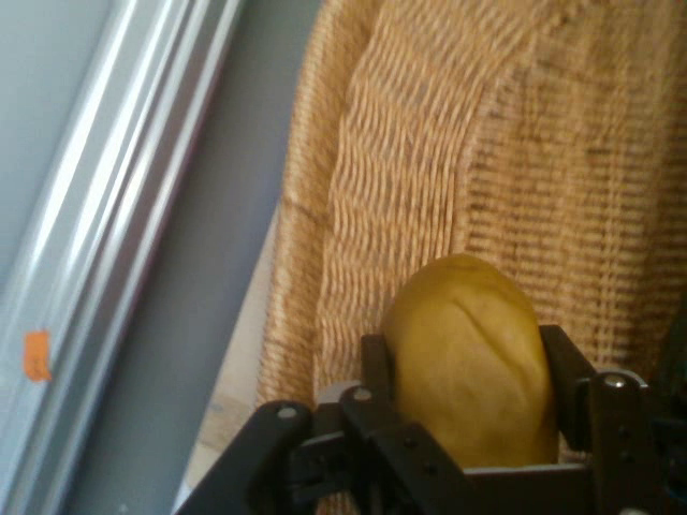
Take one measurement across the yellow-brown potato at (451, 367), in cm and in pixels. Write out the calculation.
True size ≈ 3.8 cm
Edge pixels: (395, 377), (543, 351)
Size in pixels = √((543 − 395)² + (377 − 351)²) = 150 px
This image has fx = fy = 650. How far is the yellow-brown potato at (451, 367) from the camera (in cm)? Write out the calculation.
Distance = focal length × true size / size in pixels = 650 × 3.8 / 150 = 16.5 cm
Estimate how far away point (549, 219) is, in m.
0.256
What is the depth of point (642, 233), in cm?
24.2
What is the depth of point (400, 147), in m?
0.260
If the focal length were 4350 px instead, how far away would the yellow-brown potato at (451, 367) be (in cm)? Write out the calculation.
Distance = focal length × true size / size in pixels = 4350 × 3.8 / 150 = 110.2 cm
